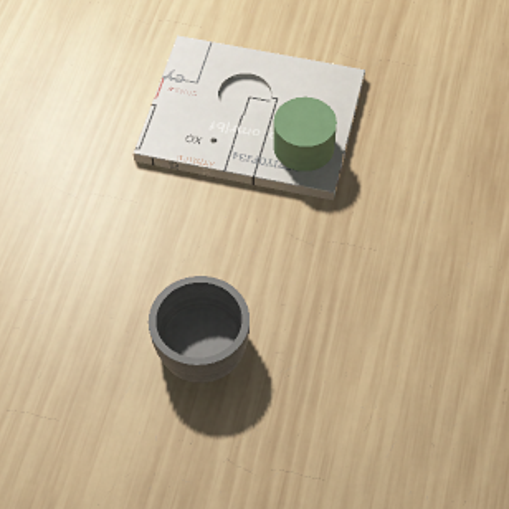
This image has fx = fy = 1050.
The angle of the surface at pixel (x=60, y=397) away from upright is 90°.
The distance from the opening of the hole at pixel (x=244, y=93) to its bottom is 4 mm.
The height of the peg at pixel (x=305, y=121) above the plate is 26 mm.
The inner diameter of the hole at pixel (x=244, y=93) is 37 mm.
